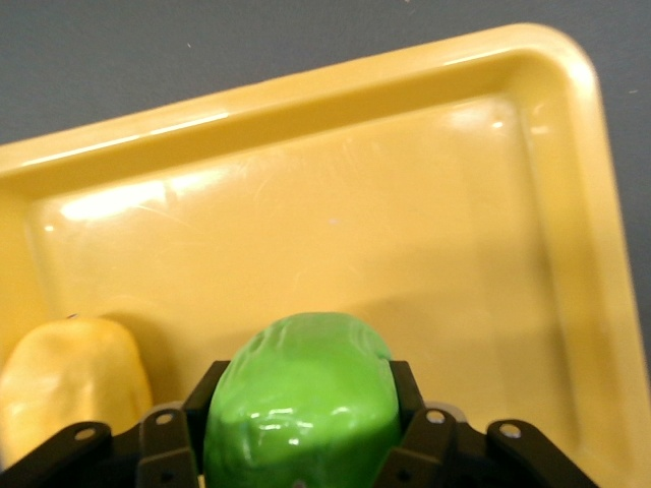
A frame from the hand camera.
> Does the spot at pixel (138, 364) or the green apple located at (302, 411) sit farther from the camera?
spot at pixel (138, 364)
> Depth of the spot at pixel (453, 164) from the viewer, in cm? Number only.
21.8
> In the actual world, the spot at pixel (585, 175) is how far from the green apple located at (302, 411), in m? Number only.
0.176
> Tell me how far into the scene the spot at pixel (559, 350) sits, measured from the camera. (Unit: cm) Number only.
22.4
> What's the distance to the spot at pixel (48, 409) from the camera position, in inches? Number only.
6.4
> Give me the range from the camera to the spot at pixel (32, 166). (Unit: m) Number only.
0.194
